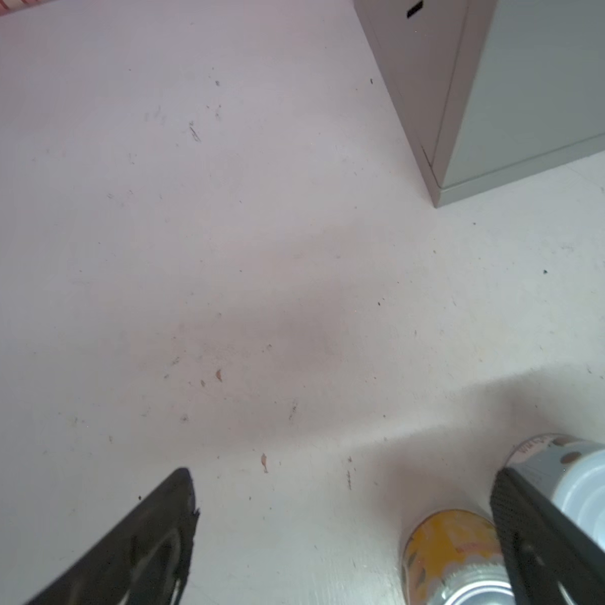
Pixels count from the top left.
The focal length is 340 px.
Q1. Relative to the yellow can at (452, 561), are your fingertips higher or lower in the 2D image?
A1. In the 2D image, the fingertips appear higher than the yellow can at (452, 561).

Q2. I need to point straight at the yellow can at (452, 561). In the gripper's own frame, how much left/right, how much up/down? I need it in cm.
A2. Shift 4.7 cm to the right and 7.1 cm down.

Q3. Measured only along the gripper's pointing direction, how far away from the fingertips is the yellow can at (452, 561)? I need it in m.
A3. Around 0.019 m forward.

